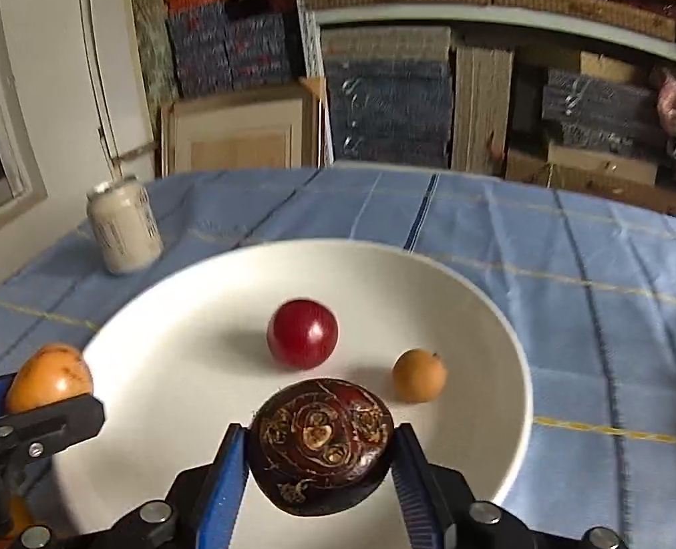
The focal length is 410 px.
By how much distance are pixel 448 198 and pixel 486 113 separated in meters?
0.82

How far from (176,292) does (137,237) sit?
0.13m

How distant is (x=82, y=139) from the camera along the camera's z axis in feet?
3.86

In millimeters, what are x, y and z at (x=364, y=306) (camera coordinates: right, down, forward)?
(18, 22, 281)

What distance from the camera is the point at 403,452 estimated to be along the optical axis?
10.0 cm

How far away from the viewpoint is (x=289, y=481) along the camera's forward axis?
9.9 cm

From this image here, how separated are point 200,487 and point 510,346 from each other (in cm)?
17.2

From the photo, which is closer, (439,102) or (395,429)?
(395,429)

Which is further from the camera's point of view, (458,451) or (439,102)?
(439,102)

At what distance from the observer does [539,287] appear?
0.31 m

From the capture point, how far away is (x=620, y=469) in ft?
0.54

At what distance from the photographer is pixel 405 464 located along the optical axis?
9.8cm

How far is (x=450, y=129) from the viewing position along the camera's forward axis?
3.860ft

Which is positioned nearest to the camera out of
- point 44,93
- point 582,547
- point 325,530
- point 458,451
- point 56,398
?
point 582,547

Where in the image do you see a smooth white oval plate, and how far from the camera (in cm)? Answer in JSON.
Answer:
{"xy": [165, 361], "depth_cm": 25.3}

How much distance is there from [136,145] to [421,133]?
103.5cm

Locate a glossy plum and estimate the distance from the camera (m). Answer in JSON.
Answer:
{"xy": [302, 332], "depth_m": 0.224}

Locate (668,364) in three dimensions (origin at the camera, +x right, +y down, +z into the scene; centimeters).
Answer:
(24.1, 5.3, 22.0)

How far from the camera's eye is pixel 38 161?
3.420ft
